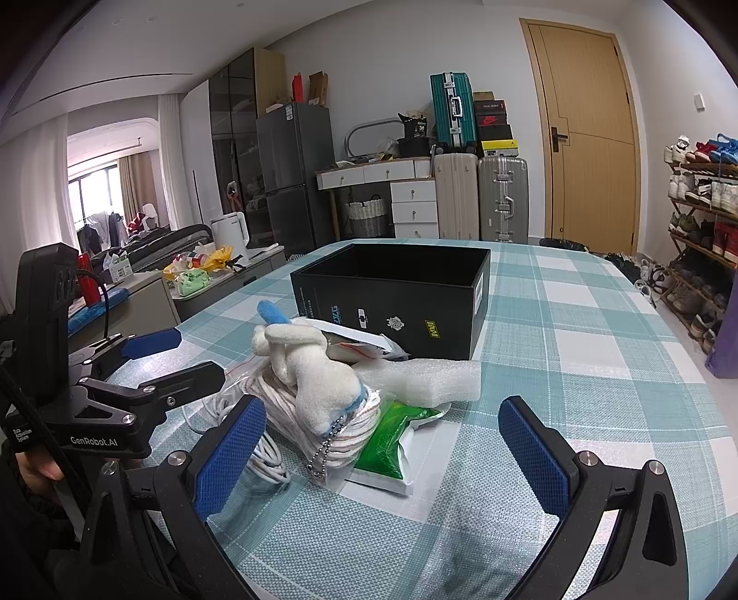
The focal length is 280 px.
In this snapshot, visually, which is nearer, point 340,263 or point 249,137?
point 340,263

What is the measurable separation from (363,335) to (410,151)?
204.0cm

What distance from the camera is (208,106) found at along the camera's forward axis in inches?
79.48

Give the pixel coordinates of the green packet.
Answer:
[385,439]

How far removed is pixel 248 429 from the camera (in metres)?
0.089

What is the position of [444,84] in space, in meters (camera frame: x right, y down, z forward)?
(0.421, -1.611, 1.406)

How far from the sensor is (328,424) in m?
0.128

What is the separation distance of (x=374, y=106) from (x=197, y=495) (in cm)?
272.7

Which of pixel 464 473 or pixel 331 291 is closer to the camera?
pixel 464 473

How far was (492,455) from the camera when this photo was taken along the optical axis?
150 mm

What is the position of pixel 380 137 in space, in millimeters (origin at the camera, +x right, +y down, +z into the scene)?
(-22, -1564, 2072)

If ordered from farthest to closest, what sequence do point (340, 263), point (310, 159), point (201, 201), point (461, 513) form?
point (201, 201) → point (310, 159) → point (340, 263) → point (461, 513)

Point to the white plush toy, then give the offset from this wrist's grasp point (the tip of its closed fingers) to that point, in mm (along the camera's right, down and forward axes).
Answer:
(318,374), offset (-34, -9, 11)

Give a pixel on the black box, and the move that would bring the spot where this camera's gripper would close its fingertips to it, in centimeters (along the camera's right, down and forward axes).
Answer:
[415, 296], offset (2.4, -5.5, 8.9)

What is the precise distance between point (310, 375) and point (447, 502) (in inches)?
3.99

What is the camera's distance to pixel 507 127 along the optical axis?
4.895 feet

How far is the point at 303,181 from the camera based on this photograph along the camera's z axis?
6.967ft

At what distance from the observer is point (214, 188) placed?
254.0 centimetres

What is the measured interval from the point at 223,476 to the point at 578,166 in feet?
8.520

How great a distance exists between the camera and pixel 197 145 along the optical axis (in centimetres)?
232.0
